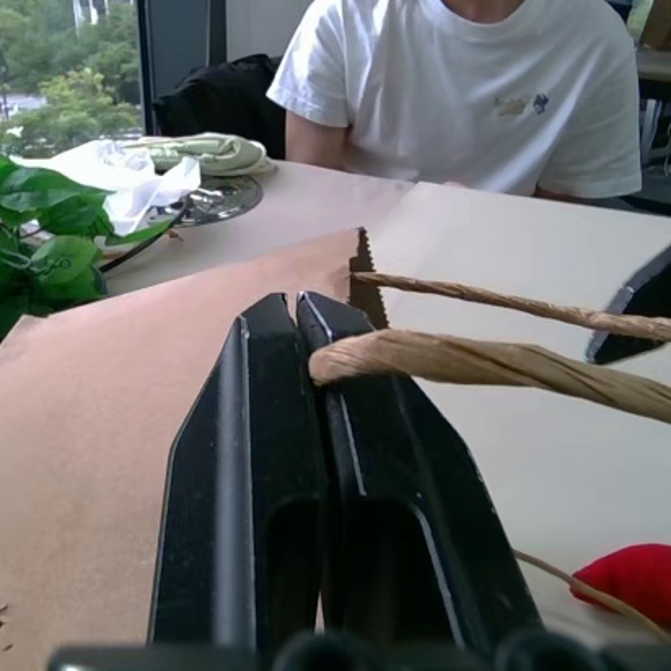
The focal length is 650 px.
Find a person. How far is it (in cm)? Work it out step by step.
Location: (487, 52)
Opposite edges: (287, 46), (634, 46)
Apparent size = 634 − 287 = 347 px
Physical size ≈ 46.1 cm
Depth = focal length × physical size / apparent size = 650 × 46.1 / 347 = 86.4 cm
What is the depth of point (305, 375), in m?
0.07
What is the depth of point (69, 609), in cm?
13.7
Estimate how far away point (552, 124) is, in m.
0.84
